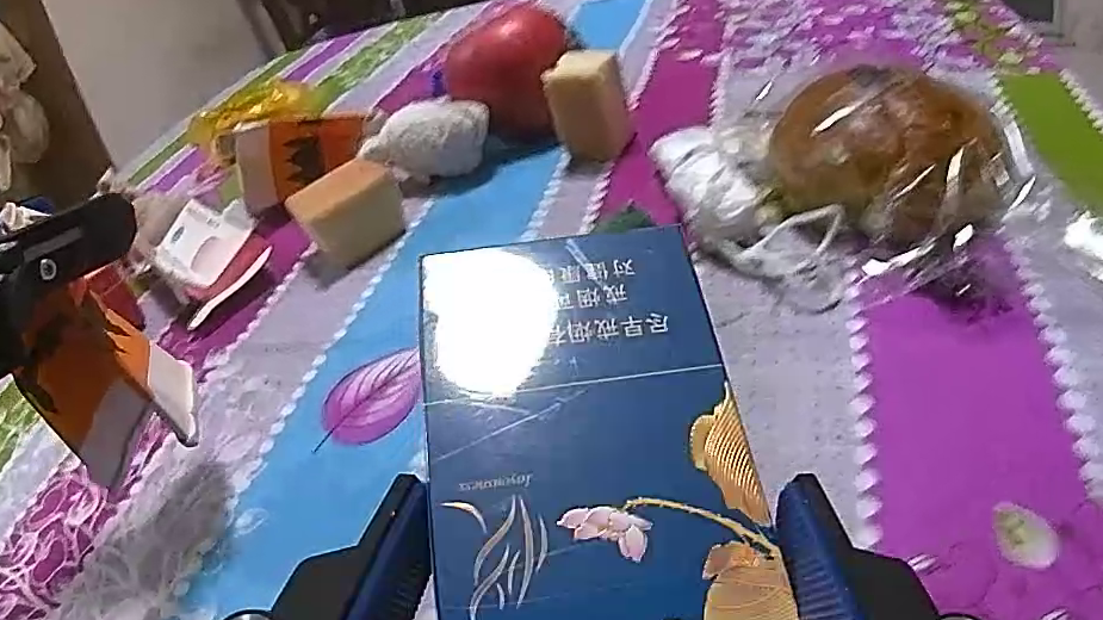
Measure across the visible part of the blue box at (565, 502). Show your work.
True size ~ 5.4 cm
Edge pixels: (430, 526), (754, 469)
Size in the image = sqrt((754 - 430)**2 + (526 - 469)**2) = 329 px
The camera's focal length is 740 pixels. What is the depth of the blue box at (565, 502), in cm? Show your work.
Distance from the camera = focal length * true size / size in the image = 740 * 5.4 / 329 = 12.1 cm
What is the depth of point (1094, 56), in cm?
202.8
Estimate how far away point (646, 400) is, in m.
0.127
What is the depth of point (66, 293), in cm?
17.6
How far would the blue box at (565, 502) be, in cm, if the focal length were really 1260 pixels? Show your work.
Distance from the camera = focal length * true size / size in the image = 1260 * 5.4 / 329 = 20.7 cm
